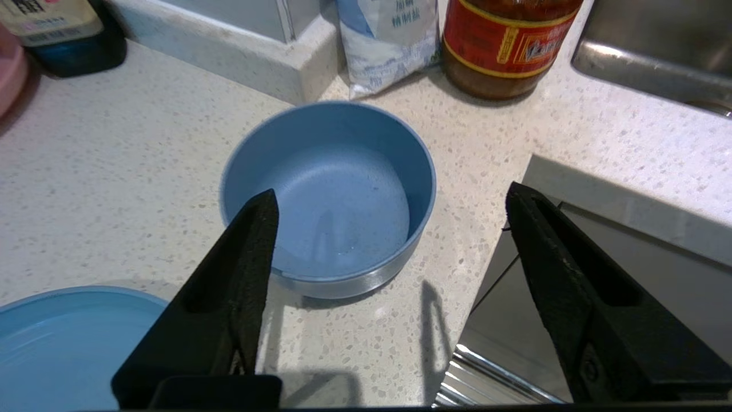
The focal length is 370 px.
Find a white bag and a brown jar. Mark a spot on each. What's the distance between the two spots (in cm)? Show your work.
White bag: at (389, 39), depth ≈ 27.3 cm
Brown jar: at (502, 45), depth ≈ 24.3 cm
Difference in the image plane ≈ 7.5 cm
Depth difference = 27.3 - 24.3 = 3.0 cm
Straight-line distance = sqrt(difference in the image plane^2 + depth difference^2) = sqrt(7.5^2 + 3.0^2) = 8.1 cm
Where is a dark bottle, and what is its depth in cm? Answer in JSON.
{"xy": [63, 34], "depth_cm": 30.3}
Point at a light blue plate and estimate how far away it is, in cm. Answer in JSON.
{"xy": [63, 344], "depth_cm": 20.9}
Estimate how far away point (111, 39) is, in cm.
32.7
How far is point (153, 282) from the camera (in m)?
0.23
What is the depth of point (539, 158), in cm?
25.9
